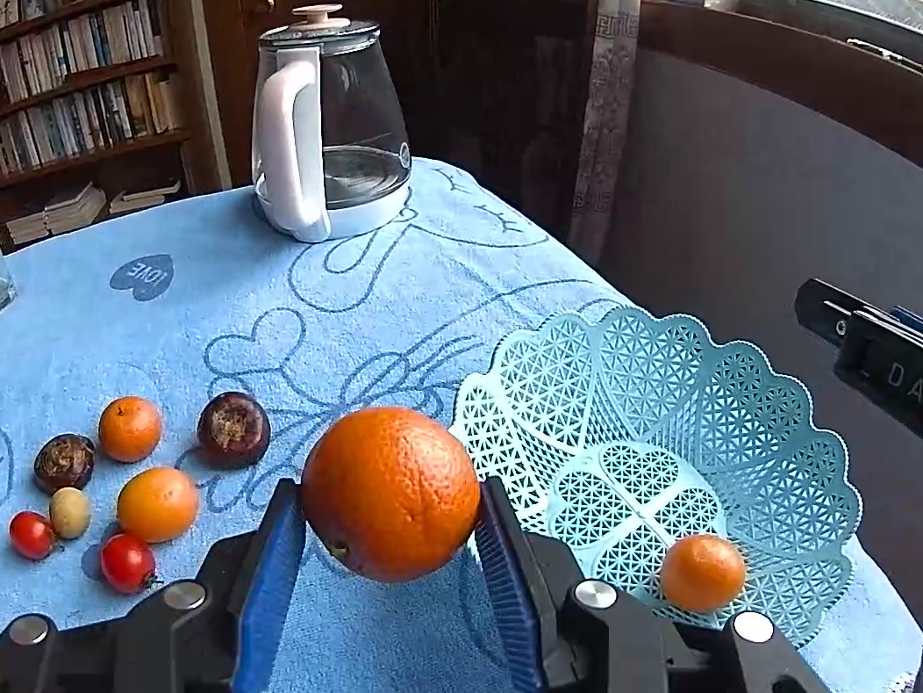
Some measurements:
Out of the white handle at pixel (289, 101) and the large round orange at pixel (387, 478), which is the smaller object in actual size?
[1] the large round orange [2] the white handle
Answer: [1] the large round orange
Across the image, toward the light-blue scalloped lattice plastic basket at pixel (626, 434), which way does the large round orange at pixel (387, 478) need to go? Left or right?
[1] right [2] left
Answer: [1] right
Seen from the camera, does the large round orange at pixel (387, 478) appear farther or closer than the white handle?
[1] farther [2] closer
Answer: [2] closer
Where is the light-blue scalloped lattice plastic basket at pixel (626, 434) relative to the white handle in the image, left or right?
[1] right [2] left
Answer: [1] right
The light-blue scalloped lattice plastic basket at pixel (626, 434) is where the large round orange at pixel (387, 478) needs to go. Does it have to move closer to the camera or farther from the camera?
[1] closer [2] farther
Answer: [2] farther
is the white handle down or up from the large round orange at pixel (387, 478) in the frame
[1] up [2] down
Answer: [1] up
